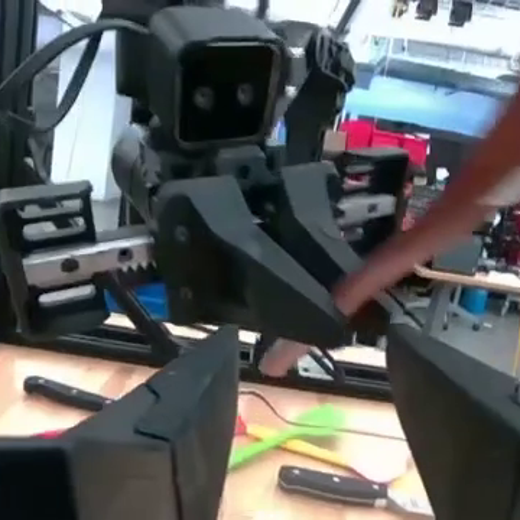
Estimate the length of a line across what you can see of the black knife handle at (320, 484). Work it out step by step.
Physical span ≈ 10.1 cm
Edge pixels: (278, 477), (385, 497)
Apparent span = √((385 − 278)² + (497 − 477)²) = 109 px
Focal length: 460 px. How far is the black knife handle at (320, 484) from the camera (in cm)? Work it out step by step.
Depth = focal length × physical span / apparent span = 460 × 10.1 / 109 = 42.6 cm
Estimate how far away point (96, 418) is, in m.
0.062
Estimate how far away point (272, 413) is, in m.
0.543
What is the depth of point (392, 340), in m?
0.101
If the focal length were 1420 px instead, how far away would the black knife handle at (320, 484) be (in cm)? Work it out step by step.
Depth = focal length × physical span / apparent span = 1420 × 10.1 / 109 = 131.6 cm
